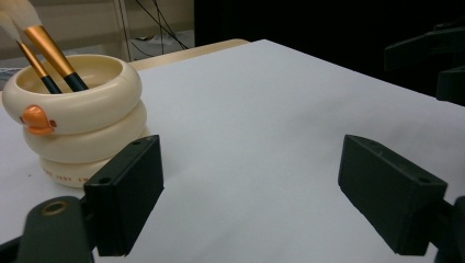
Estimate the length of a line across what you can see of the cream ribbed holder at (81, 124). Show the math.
Actual size: about 12.3 cm
Edge pixels: (28, 143), (137, 73)
Size in the image = sqrt((137 - 28)^2 + (143 - 73)^2) = 130 px
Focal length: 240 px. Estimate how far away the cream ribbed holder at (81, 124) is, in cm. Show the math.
Depth = focal length * actual size / size in the image = 240 * 12.3 / 130 = 22.7 cm
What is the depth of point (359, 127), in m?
0.287
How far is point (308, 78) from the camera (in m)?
0.406
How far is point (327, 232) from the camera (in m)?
0.196
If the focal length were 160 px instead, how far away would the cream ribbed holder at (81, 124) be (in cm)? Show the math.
Depth = focal length * actual size / size in the image = 160 * 12.3 / 130 = 15.1 cm
